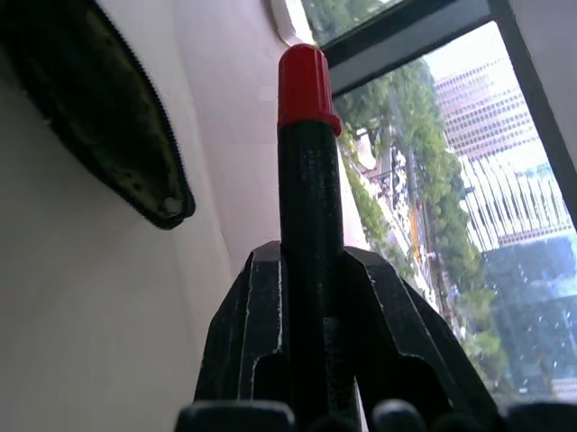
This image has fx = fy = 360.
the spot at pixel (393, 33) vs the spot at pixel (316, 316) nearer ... The spot at pixel (316, 316).
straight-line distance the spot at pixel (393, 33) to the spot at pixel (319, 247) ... 38.3 in.
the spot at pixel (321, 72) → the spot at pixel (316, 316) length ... 2.9 in.
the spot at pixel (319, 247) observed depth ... 3.4 in.
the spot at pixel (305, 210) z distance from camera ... 3.6 in.
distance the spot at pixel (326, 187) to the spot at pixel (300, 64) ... 1.7 in.
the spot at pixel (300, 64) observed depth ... 4.3 in.
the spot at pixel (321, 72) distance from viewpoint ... 4.3 in.
